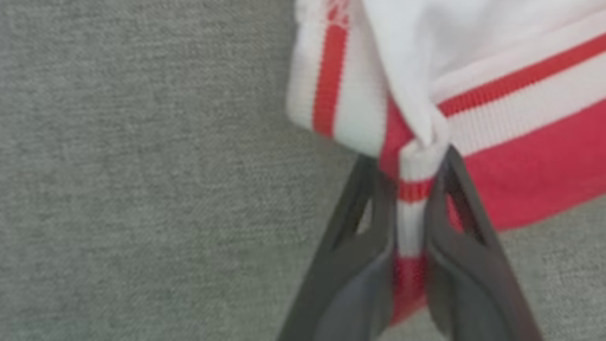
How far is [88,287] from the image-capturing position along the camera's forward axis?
138 millimetres

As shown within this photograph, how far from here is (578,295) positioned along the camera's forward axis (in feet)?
0.452

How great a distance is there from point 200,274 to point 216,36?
2.12 inches

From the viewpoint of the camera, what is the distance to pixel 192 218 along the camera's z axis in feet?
0.446

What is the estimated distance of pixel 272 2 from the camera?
13.1cm

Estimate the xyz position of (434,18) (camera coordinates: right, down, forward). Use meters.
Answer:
(0.027, -0.031, 0.113)

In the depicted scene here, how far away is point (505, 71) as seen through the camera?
12.3cm

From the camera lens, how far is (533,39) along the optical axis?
124mm

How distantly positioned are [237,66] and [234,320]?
5.8cm

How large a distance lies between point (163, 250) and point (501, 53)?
87 mm

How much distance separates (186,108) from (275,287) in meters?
0.045

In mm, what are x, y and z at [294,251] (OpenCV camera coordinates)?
(-2, 18, 137)

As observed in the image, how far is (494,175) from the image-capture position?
125mm

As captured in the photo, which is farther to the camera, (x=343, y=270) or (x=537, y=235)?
(x=537, y=235)

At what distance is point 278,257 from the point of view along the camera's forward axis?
13.7 centimetres

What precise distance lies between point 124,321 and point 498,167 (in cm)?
9.0

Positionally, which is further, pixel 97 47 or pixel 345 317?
pixel 97 47

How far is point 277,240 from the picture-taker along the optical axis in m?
0.136

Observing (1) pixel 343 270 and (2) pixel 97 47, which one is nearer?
(1) pixel 343 270

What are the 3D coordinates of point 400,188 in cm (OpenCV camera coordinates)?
(1.6, 0.3, 9.3)

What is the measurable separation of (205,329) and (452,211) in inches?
2.88
